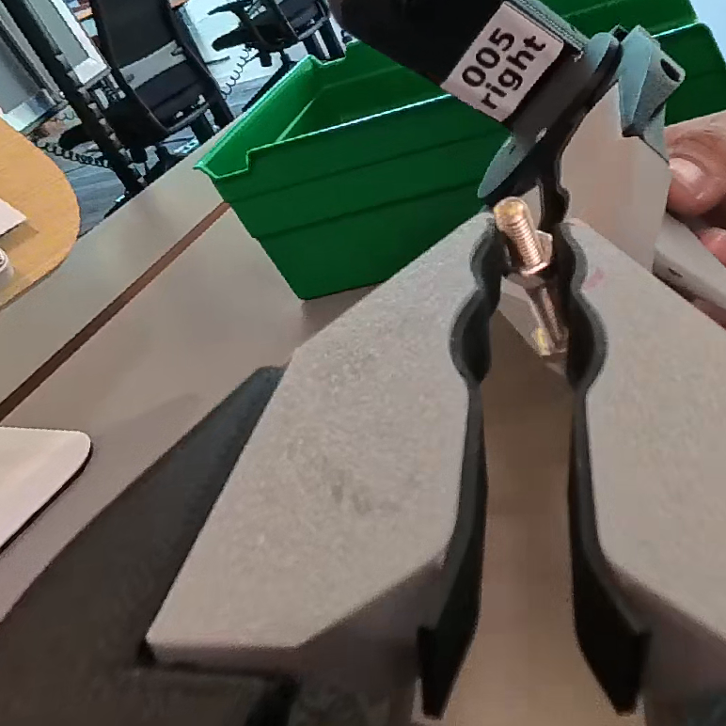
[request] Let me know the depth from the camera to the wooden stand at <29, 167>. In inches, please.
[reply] Maybe 16.4 inches.
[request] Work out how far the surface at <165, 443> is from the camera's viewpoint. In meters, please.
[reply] The surface at <165, 443> sits about 0.423 meters away.
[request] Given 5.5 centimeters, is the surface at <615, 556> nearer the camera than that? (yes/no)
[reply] No
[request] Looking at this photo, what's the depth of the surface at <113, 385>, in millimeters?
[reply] Looks like 502 millimeters.
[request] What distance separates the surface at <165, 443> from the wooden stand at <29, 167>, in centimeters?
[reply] About 15.3 centimeters, straight-line.
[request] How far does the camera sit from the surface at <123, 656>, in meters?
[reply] Maybe 0.072 meters.
